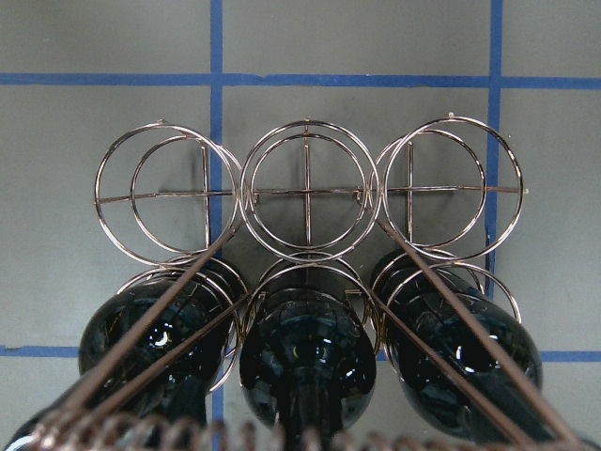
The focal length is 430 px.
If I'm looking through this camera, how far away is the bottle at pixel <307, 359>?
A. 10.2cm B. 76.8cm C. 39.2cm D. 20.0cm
D
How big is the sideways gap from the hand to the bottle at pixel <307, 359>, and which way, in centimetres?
Left 1.0cm
